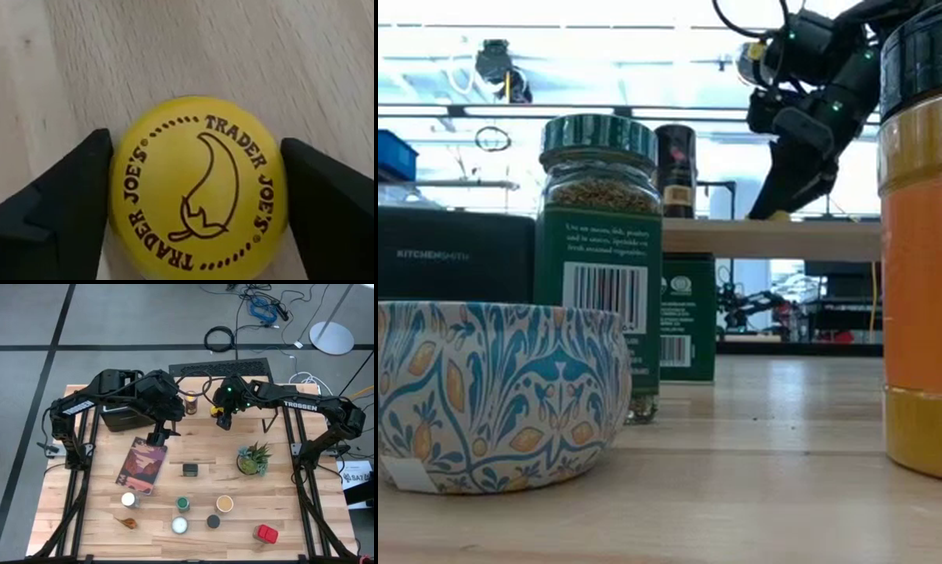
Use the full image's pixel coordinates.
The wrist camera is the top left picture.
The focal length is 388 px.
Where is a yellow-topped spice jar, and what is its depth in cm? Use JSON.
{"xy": [198, 186], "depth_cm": 9.5}
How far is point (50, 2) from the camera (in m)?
0.28
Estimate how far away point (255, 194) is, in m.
0.10
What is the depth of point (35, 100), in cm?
26.2
